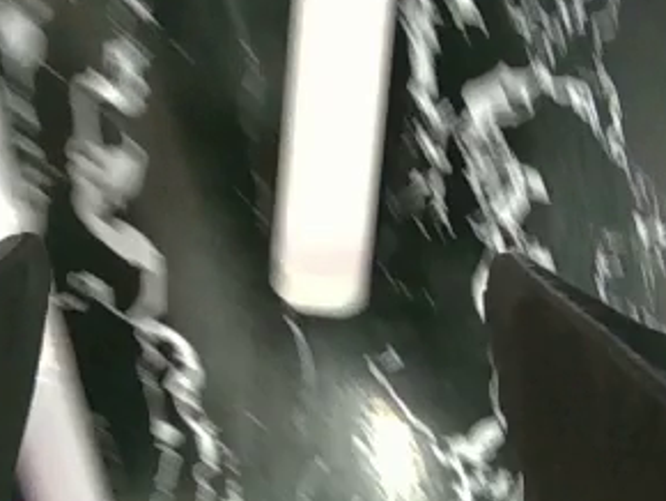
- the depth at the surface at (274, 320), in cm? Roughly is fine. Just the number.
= 33
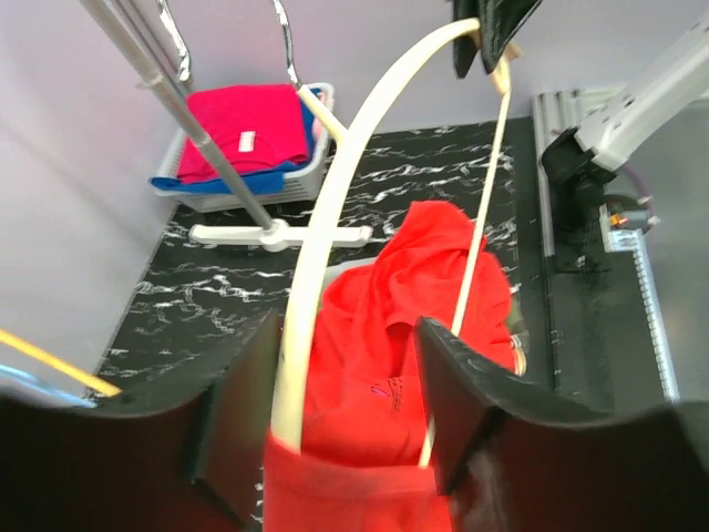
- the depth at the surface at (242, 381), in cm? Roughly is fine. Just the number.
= 10
